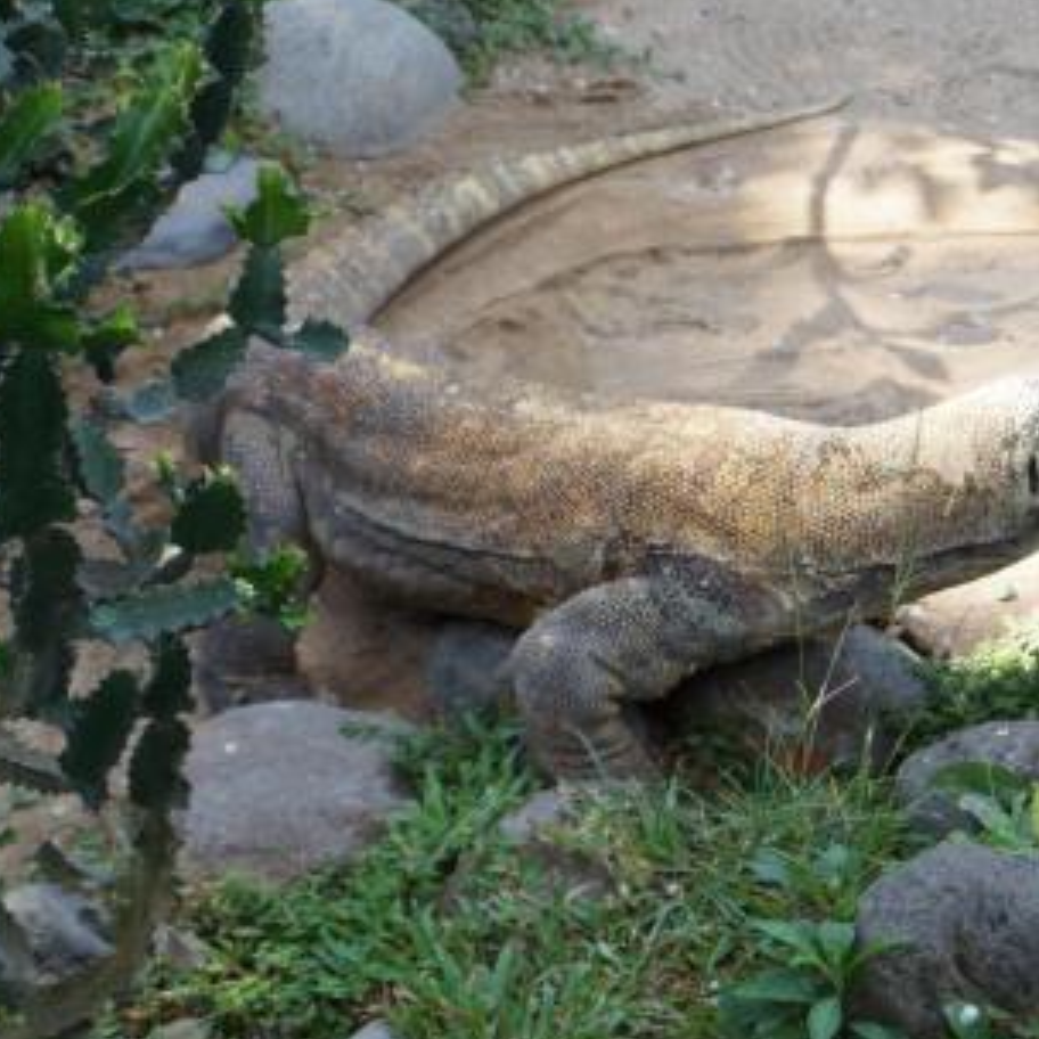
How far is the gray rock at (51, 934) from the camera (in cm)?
469.1
